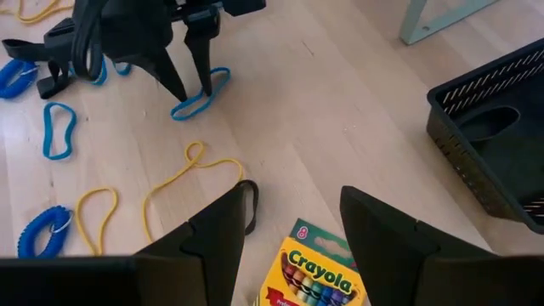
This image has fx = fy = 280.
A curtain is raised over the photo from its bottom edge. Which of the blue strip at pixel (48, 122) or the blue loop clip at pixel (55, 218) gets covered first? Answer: The blue loop clip
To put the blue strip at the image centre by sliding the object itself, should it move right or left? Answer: Right
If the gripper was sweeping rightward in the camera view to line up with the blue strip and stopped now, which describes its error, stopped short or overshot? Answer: Overshot
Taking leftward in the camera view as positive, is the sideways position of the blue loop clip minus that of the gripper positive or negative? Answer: Positive
